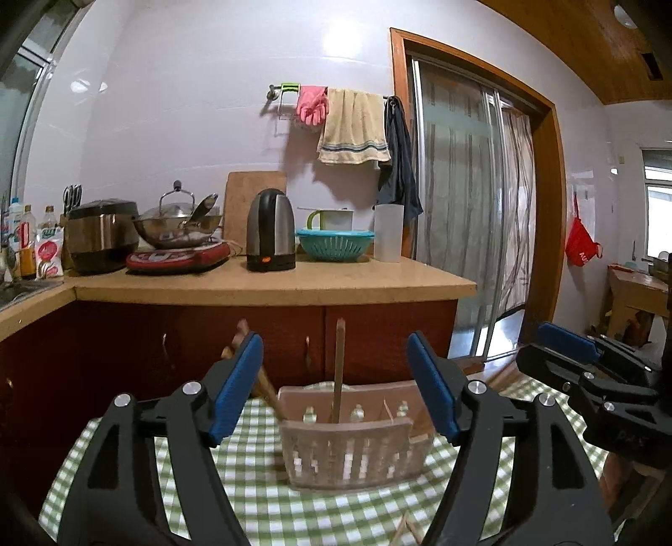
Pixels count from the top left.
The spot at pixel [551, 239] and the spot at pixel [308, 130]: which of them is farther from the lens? the spot at pixel [551, 239]
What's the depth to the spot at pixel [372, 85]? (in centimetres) approximately 101.8 centimeters
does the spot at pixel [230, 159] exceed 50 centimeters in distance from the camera yes
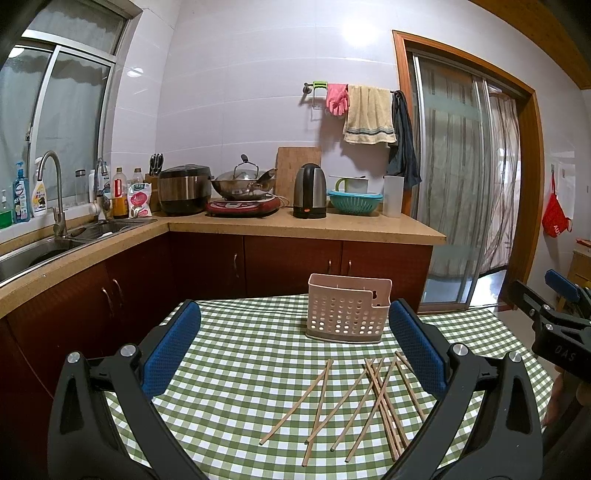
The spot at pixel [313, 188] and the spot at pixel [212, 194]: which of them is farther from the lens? the spot at pixel [212, 194]
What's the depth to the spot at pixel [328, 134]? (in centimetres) approximately 122.8 centimeters
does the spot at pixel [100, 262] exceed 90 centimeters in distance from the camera no
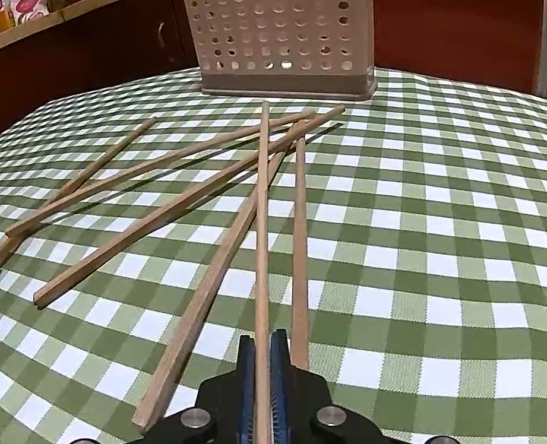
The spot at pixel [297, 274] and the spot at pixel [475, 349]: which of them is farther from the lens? the spot at pixel [297, 274]
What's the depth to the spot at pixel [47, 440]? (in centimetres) approximately 9.8 centimeters
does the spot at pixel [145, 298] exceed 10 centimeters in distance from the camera yes
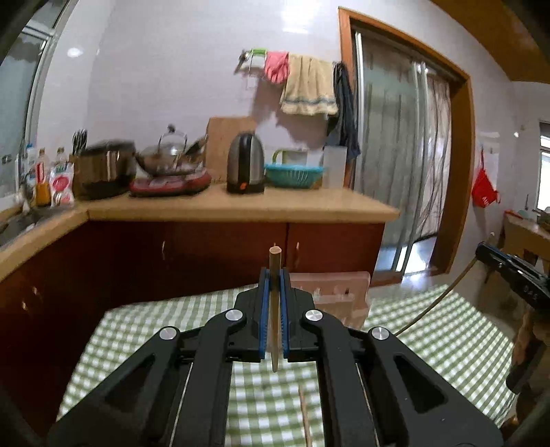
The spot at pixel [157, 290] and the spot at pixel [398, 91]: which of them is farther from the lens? the spot at pixel [398, 91]
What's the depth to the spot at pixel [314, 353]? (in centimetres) approximately 6.1 centimeters
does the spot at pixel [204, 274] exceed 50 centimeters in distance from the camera yes
